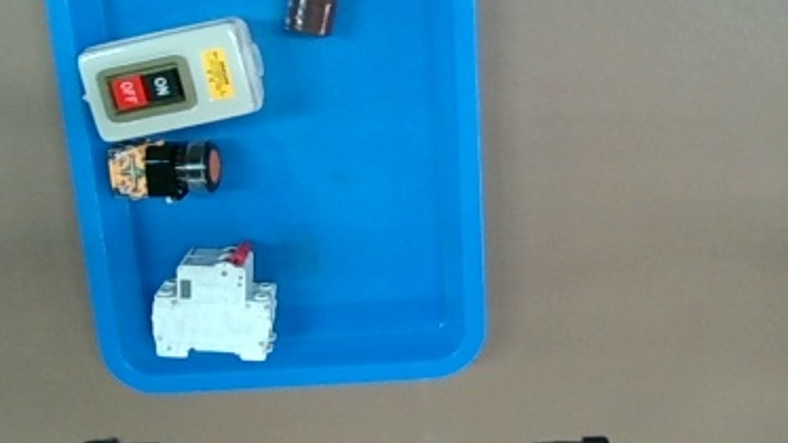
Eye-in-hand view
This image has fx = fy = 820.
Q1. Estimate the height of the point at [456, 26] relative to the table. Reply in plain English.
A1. Its height is 1.1 inches.

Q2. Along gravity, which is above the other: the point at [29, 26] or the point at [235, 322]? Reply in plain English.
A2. The point at [235, 322] is higher.

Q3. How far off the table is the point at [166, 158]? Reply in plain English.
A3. Its height is 1.1 inches.

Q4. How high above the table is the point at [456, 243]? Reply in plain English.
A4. Its height is 0.7 inches.

